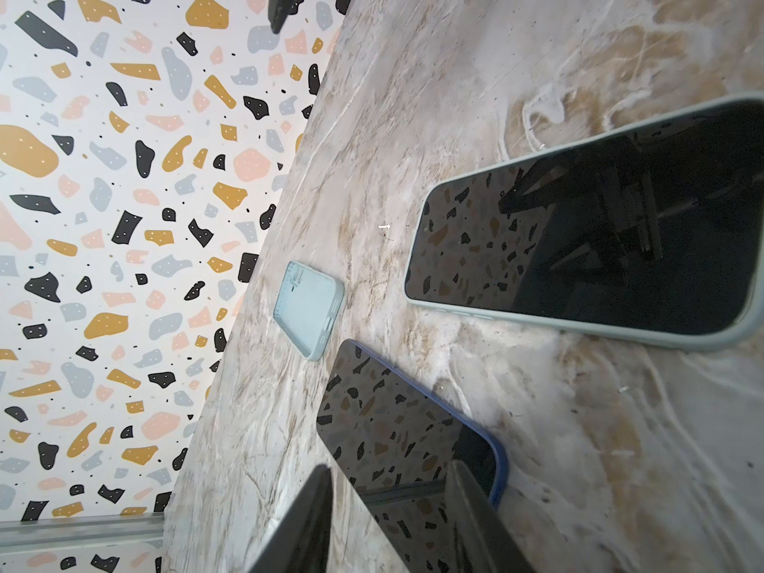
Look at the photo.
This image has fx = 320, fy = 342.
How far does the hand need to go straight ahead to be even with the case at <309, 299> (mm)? 231 mm
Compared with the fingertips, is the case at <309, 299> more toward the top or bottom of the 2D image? top
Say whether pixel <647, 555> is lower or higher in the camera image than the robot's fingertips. lower
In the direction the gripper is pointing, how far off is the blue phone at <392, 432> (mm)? 67 mm
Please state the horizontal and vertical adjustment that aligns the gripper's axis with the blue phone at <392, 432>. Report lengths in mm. 2 mm to the right and 57 mm down
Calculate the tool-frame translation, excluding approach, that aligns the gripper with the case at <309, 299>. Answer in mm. 81 mm to the left and 62 mm down
